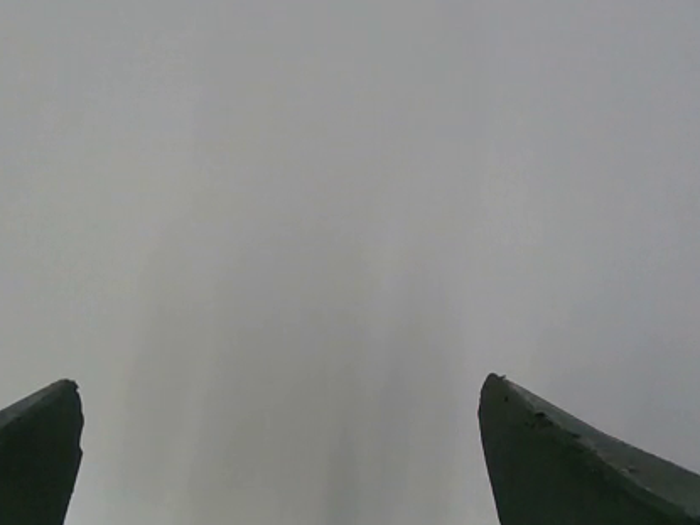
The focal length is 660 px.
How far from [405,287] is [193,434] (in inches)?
4.96

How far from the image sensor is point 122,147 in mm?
385

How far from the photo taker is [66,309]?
344mm

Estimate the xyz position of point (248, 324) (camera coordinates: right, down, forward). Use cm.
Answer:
(-5.1, 3.2, 33.0)

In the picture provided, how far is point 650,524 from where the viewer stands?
0.268ft

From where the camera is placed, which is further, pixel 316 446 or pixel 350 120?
pixel 350 120

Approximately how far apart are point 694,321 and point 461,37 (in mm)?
198

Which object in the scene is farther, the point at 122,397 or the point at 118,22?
the point at 118,22

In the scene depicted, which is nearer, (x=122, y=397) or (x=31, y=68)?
(x=122, y=397)

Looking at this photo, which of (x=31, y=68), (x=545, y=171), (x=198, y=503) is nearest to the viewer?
(x=198, y=503)

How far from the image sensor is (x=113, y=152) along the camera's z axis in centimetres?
38.4

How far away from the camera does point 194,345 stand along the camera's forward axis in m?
0.33

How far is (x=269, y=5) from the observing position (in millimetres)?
418

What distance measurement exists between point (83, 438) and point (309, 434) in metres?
0.11

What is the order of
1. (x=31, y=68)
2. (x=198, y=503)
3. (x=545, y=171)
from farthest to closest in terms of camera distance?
(x=31, y=68) > (x=545, y=171) > (x=198, y=503)

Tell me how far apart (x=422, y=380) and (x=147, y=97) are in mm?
238

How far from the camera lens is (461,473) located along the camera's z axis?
0.956ft

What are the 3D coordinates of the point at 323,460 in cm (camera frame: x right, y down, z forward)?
(-1.3, 9.1, 29.9)

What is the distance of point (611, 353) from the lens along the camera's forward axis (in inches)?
12.12

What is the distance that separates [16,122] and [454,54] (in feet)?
0.88

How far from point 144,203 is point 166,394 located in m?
0.11

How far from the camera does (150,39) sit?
41.8 centimetres

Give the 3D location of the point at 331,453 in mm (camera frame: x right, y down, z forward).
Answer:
(-9, 88, 300)
